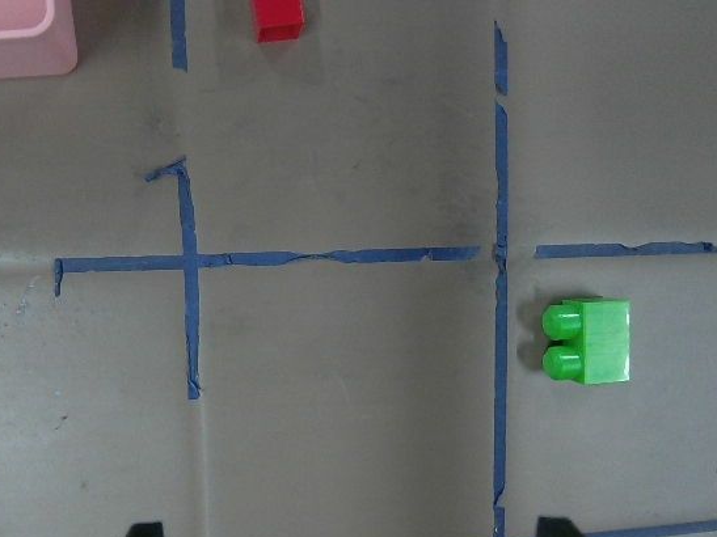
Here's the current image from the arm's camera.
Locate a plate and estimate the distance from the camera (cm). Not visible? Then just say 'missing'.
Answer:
missing
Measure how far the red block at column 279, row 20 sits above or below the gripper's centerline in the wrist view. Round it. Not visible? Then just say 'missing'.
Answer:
22 cm up
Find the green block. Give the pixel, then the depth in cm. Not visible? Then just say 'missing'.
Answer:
column 587, row 341, 45 cm
